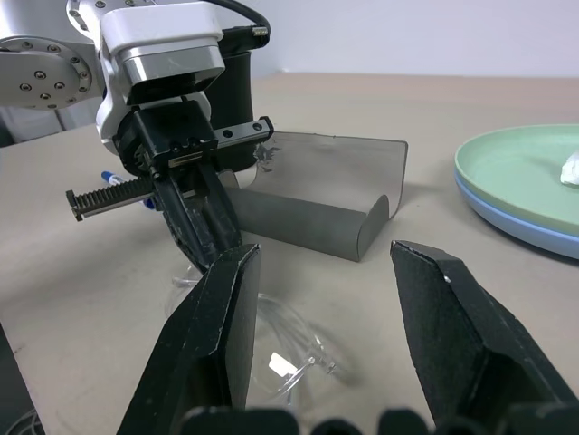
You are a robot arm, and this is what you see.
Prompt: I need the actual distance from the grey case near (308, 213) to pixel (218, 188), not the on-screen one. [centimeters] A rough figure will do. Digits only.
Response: 7

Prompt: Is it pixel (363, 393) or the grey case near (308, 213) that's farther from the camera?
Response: grey case near (308, 213)

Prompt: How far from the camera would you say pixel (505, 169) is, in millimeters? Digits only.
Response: 281

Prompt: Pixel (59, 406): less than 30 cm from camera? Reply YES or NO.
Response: YES.

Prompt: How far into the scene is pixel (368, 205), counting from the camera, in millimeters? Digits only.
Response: 281

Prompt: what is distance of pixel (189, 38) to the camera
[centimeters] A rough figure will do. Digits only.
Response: 14

